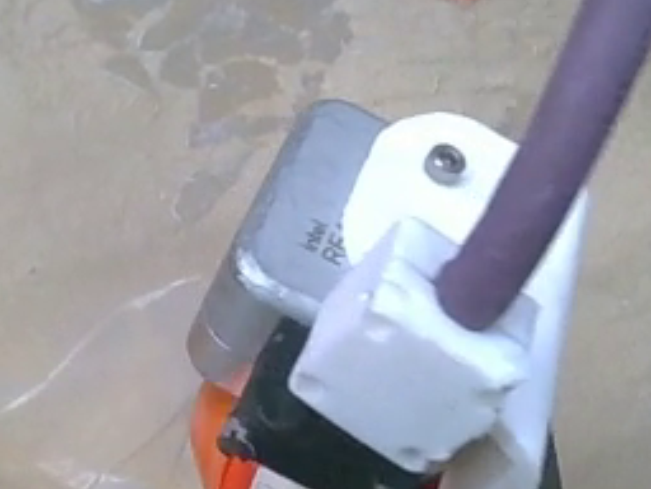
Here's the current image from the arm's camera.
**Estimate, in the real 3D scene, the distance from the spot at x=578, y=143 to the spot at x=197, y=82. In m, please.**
approximately 0.267 m

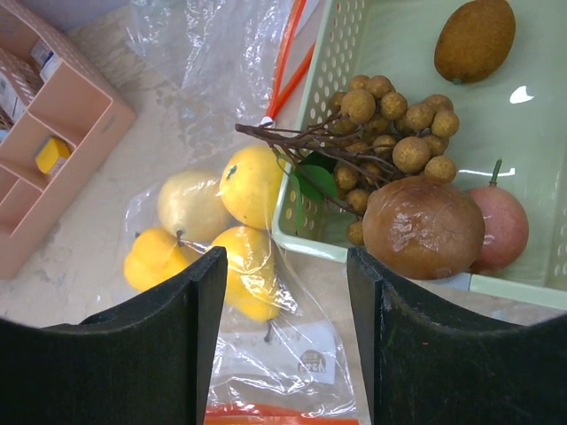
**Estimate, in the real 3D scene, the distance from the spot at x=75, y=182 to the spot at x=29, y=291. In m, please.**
approximately 0.177 m

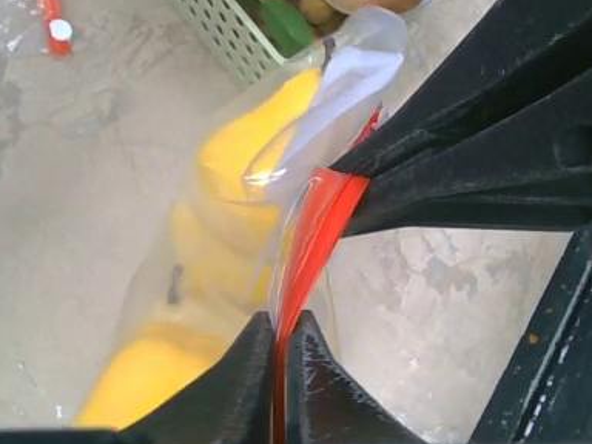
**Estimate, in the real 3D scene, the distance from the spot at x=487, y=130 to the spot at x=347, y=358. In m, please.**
approximately 0.326 m

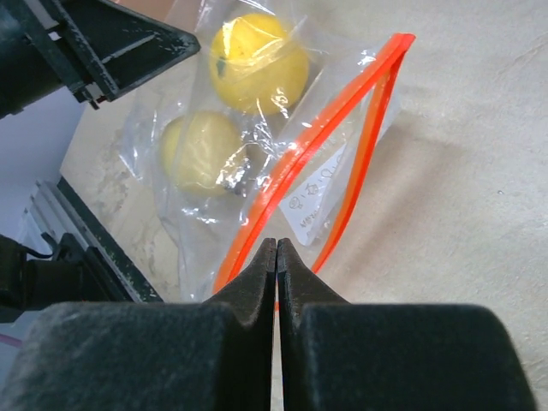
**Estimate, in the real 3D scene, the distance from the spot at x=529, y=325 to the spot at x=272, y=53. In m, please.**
approximately 0.244 m

